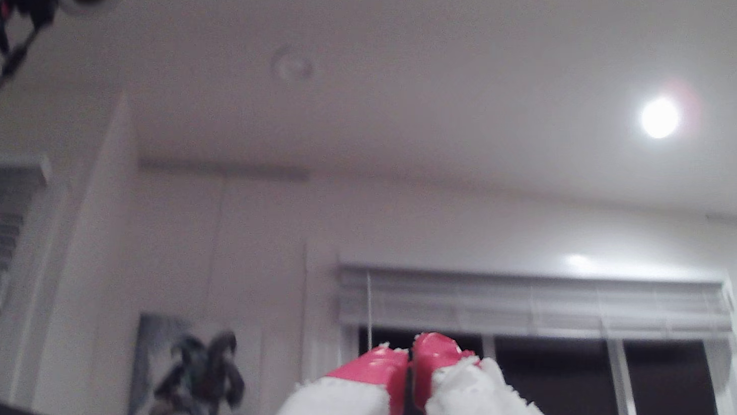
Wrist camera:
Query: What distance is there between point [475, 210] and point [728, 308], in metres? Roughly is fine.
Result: Just about 1.33 m.
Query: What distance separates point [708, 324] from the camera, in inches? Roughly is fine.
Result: It's 93 in away.
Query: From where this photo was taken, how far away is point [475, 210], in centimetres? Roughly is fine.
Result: Depth: 269 cm.
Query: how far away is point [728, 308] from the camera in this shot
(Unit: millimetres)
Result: 2408 mm, roughly.
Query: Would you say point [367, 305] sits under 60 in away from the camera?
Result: nope
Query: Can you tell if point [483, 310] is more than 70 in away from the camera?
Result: yep
